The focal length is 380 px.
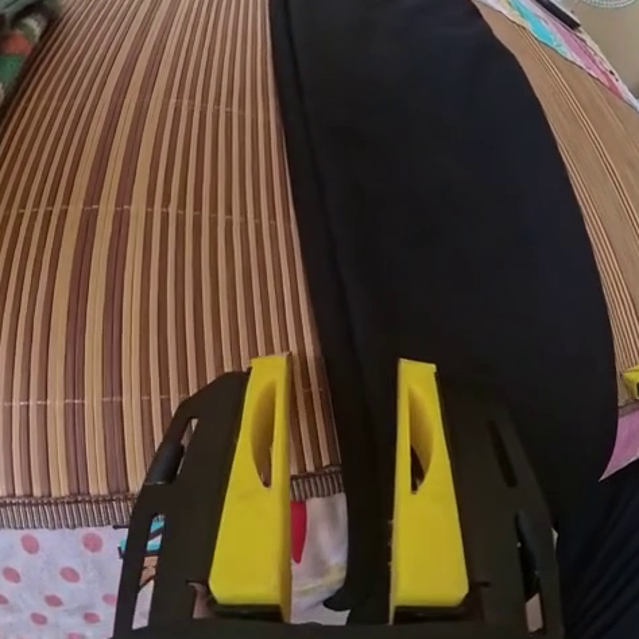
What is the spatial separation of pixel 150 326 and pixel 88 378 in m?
0.037

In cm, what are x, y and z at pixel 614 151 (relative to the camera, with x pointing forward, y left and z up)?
(55.4, -54.6, 34.1)

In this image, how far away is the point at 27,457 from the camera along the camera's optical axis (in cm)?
12.6

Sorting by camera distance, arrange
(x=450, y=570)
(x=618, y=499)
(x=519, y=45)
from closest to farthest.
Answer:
(x=450, y=570) < (x=618, y=499) < (x=519, y=45)

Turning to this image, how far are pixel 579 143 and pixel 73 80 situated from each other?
25.32 inches

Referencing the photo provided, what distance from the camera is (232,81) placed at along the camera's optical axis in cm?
24.9

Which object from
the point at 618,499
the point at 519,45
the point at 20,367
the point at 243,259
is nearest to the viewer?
the point at 20,367

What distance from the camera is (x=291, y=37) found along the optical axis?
287 millimetres

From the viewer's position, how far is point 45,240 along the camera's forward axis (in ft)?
0.535

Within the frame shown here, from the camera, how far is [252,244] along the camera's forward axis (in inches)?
8.06

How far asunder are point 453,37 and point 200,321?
43.6 cm

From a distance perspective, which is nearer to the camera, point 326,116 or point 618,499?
point 326,116

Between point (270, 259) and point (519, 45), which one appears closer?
point (270, 259)

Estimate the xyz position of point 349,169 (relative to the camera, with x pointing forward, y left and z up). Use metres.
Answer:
(0.244, -0.019, 0.101)

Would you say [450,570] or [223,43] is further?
[223,43]

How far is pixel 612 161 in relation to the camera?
52.8 cm

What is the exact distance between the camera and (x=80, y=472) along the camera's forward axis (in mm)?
133

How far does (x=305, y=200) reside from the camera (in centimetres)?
22.3

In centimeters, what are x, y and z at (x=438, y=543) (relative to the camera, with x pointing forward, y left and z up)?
(6.3, -2.3, -4.3)

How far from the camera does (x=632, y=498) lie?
351 mm

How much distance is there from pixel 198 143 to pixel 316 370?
0.508ft

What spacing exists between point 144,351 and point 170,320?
0.019m
